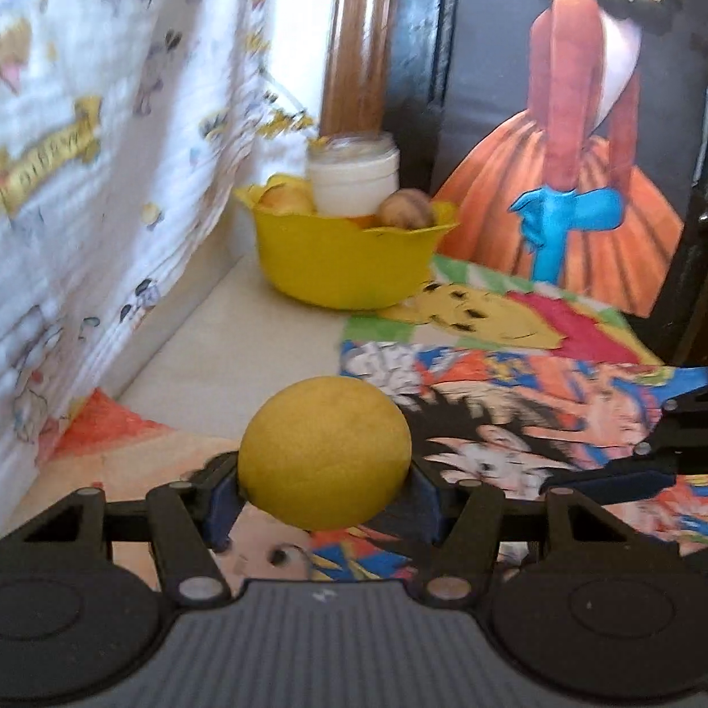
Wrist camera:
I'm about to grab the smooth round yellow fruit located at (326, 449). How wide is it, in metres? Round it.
approx. 0.05 m
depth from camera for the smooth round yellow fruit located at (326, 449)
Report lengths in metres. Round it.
approx. 0.12 m
